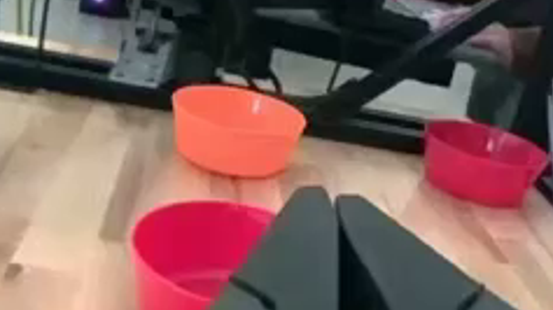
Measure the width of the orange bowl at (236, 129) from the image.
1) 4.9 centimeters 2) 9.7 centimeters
2)
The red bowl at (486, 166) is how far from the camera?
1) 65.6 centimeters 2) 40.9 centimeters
1)
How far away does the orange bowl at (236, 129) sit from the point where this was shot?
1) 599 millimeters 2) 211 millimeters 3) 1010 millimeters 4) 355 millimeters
1)
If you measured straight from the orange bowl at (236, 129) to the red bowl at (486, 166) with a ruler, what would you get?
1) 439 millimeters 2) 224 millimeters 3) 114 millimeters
2)
